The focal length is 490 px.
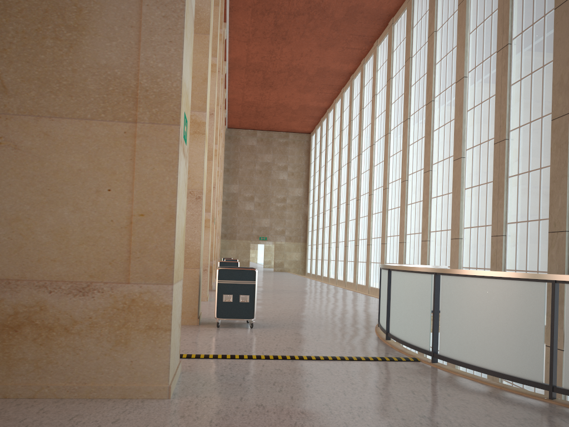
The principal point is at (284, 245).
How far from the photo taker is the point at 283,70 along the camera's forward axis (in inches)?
1607

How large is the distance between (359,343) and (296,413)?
5270mm

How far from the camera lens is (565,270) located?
47.4 feet

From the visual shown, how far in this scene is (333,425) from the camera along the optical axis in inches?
217

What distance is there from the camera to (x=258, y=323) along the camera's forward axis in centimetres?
1366

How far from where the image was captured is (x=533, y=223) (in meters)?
16.3

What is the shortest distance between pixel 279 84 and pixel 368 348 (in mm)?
37730

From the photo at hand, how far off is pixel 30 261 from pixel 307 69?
37.7m

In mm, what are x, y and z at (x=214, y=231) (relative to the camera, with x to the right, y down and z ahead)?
(-3731, -782, 26098)

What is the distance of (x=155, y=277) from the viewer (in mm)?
6312

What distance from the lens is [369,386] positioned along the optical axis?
7.27 meters

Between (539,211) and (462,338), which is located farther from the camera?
(539,211)

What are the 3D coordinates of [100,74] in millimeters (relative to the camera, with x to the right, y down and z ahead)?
(-2362, -2198, 6304)

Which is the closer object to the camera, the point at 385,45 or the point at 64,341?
the point at 64,341

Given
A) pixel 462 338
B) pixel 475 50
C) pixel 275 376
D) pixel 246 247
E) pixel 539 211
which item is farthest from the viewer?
pixel 246 247

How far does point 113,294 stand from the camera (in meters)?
6.25

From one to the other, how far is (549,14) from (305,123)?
4193 centimetres

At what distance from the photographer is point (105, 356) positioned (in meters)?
6.22

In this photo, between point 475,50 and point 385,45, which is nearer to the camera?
point 475,50

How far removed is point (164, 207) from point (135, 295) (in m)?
1.18

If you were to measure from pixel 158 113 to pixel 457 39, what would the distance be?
19.8 m

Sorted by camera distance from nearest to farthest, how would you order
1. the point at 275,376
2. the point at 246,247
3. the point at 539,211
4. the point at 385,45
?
the point at 275,376, the point at 539,211, the point at 385,45, the point at 246,247

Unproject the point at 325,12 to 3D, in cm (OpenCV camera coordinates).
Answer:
(261, -1468, 3097)
